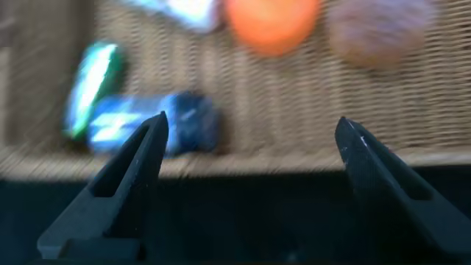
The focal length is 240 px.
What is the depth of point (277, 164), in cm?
15.2
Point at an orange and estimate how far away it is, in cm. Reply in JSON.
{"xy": [272, 24], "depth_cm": 17.1}
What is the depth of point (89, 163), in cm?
15.7
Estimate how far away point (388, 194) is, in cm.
8.3
